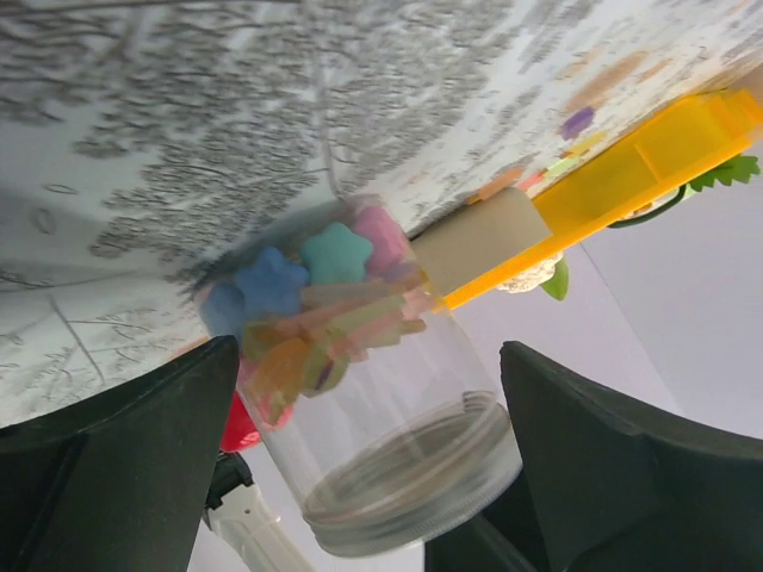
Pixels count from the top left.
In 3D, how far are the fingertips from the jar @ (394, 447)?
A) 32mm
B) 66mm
A) 32mm
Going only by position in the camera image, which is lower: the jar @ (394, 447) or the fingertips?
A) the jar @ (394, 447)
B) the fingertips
A) the jar @ (394, 447)
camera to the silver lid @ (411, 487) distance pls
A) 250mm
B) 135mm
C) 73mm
B) 135mm
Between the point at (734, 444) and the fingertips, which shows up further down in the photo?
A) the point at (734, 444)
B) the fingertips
A) the point at (734, 444)
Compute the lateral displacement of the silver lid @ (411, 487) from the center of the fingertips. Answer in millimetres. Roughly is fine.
13mm to the right.
